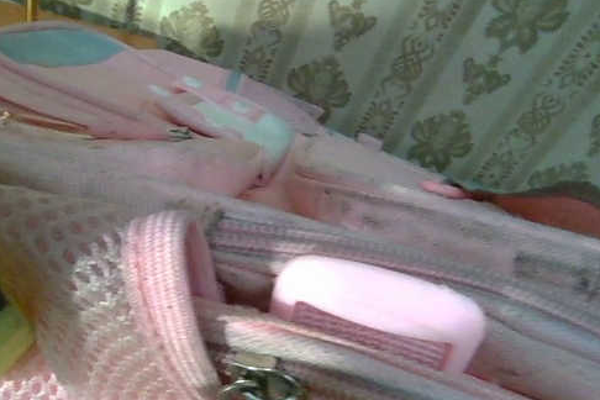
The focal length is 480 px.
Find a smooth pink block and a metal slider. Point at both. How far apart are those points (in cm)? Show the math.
Smooth pink block: at (378, 311), depth: about 7.9 cm
Metal slider: at (261, 391), depth: about 7.9 cm
Offset in the image plane: about 2.3 cm
Depth offset = 7.9 - 7.9 = 0.0 cm
Straight-line distance = sqrt(offset in the image plane^2 + depth offset^2) = sqrt(2.3^2 + 0.0^2) = 2.3 cm
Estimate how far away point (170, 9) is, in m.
0.480
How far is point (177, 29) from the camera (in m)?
0.491
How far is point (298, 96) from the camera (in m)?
0.510
